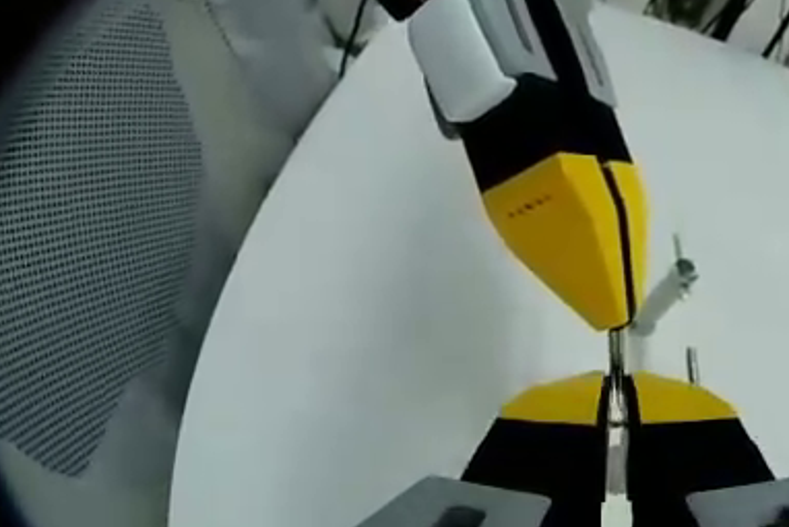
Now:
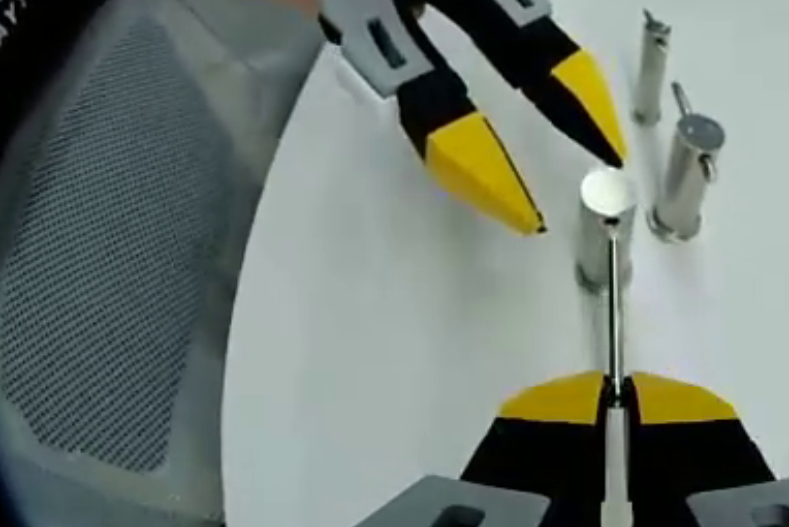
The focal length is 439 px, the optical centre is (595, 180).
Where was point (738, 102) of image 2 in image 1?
[728, 317]
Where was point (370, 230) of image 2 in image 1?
[350, 370]
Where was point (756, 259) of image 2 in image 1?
hidden
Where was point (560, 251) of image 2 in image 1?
hidden
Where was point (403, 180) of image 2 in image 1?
[391, 324]
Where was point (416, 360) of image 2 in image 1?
hidden
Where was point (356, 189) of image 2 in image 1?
[339, 314]
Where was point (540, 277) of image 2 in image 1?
hidden
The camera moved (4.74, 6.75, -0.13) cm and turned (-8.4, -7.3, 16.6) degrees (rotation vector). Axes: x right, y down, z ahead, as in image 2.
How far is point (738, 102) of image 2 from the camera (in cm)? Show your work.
In image 1: (728, 317)
Lens distortion: too large to triangulate
Depth by eye: about 26.6 cm
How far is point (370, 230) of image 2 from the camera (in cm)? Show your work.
In image 1: (350, 370)
Lens distortion: too large to triangulate
Depth by eye: about 20.5 cm
